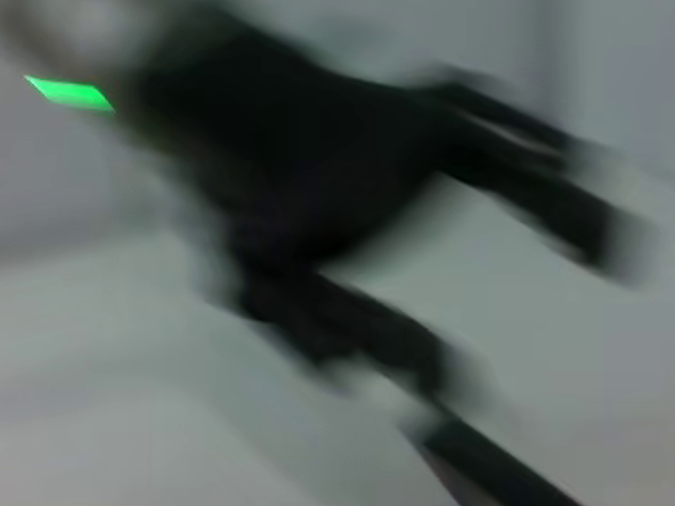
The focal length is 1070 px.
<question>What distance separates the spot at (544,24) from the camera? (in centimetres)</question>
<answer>The camera is 88.4 cm from the spot at (544,24).</answer>
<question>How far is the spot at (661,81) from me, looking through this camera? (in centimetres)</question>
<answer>77.5 cm.</answer>
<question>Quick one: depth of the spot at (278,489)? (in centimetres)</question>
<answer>I'd estimate 48.5 cm.</answer>
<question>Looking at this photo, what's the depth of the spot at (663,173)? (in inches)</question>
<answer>The camera is 31.3 in from the spot at (663,173).</answer>
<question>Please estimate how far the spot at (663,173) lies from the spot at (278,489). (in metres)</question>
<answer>Best guess: 0.441 m.</answer>
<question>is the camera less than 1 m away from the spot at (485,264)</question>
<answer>Yes.</answer>
